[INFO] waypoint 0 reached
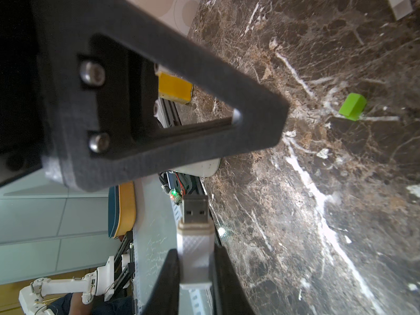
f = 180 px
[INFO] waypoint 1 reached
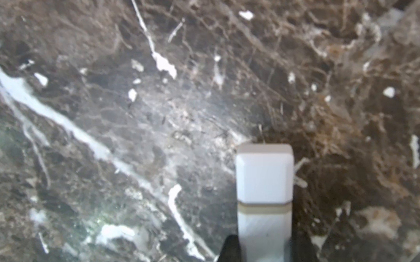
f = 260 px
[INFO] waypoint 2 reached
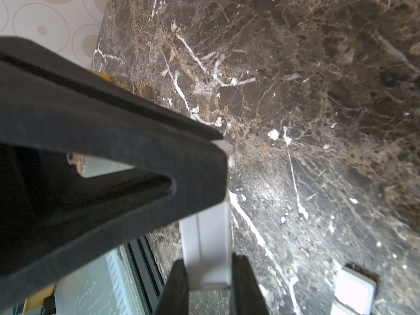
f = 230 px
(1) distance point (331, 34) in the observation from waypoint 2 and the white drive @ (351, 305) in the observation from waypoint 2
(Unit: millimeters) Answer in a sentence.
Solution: From point (331, 34) in the observation from waypoint 2 to the white drive @ (351, 305) in the observation from waypoint 2 it is 156 millimeters.
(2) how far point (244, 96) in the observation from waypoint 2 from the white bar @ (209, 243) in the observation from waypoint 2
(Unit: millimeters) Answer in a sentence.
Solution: Measured in 3D, the distance from point (244, 96) in the observation from waypoint 2 to the white bar @ (209, 243) in the observation from waypoint 2 is 145 millimeters.
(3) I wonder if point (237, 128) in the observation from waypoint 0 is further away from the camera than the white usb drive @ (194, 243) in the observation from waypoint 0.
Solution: no
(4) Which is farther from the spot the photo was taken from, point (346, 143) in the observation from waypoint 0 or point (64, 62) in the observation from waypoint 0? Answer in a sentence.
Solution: Comparing point (346, 143) in the observation from waypoint 0 with point (64, 62) in the observation from waypoint 0, the object at greater depth is point (346, 143) in the observation from waypoint 0.
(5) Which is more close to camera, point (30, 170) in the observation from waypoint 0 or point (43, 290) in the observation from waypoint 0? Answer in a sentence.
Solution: Out of point (30, 170) in the observation from waypoint 0 and point (43, 290) in the observation from waypoint 0, closest to the camera is point (30, 170) in the observation from waypoint 0.
